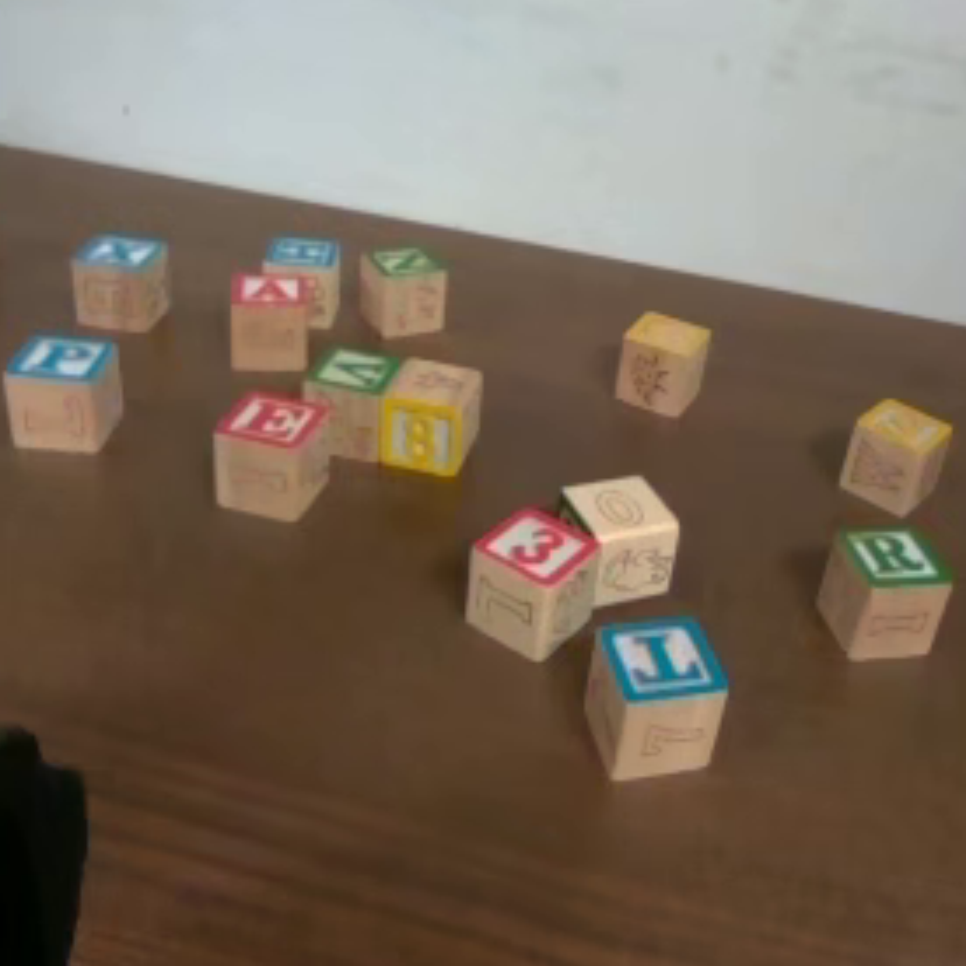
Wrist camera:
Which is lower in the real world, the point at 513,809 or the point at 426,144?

The point at 513,809

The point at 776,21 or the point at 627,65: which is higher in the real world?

The point at 776,21

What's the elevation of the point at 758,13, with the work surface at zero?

14.5 cm

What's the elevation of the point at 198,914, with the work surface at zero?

0.0 cm

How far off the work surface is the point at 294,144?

3.2 cm

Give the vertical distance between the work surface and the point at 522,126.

6.6 cm

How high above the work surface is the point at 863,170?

7.6 cm

